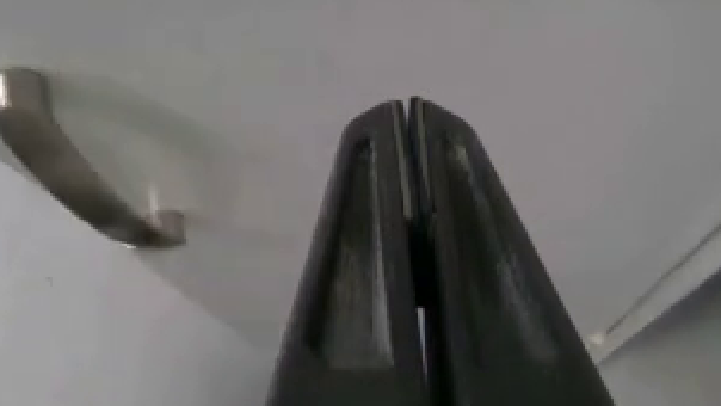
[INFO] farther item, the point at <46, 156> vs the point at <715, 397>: point at <715, 397>
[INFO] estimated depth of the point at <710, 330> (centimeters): 89.0
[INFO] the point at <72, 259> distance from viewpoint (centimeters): 101.1
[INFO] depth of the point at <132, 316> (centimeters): 98.2
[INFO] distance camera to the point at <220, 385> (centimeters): 94.2
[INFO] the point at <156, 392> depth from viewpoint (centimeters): 95.4
